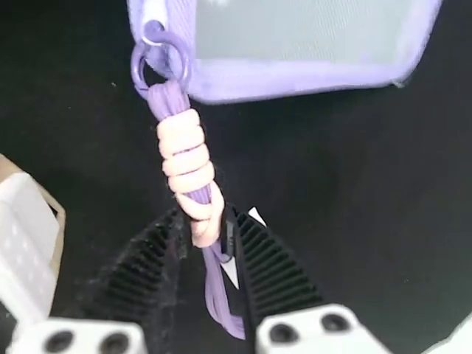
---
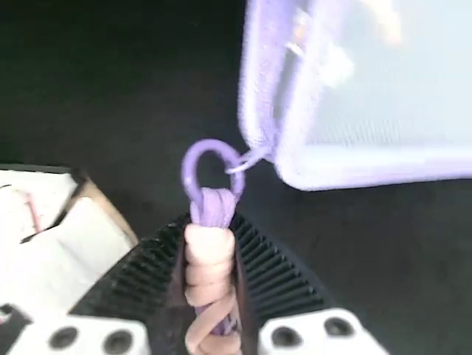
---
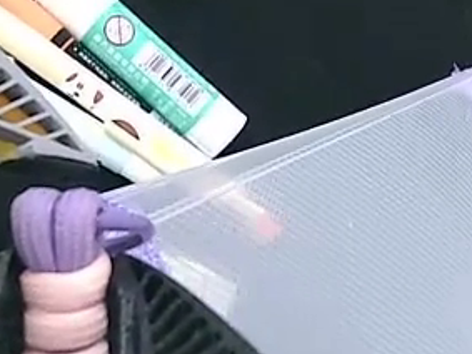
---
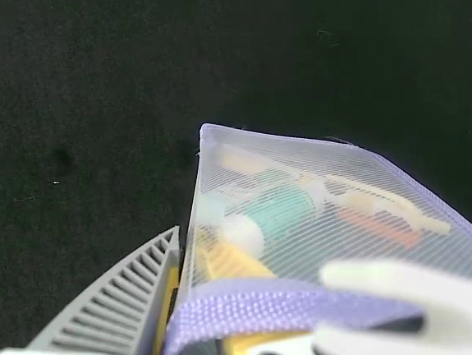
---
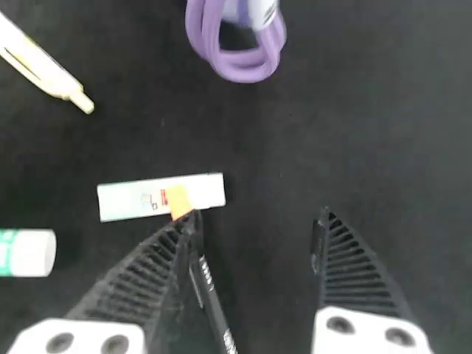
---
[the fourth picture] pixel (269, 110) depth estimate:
0.309m
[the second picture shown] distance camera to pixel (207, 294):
0.112m
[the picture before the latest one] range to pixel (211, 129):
0.264m
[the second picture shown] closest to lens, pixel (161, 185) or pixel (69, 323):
Pixel (69, 323)
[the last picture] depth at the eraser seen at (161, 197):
0.166m
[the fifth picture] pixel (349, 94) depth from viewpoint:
0.210m
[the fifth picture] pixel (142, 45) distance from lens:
0.182m
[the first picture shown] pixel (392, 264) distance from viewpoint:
0.313m
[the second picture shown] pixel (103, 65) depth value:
0.175m
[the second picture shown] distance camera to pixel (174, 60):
0.176m
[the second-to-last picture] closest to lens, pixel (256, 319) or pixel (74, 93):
Pixel (256, 319)
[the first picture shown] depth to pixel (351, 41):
0.226m
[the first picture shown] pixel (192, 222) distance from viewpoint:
0.124m
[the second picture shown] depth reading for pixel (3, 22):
0.164m
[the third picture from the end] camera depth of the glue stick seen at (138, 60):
0.248m
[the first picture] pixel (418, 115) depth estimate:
0.260m
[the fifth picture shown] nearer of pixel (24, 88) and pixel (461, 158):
Pixel (24, 88)
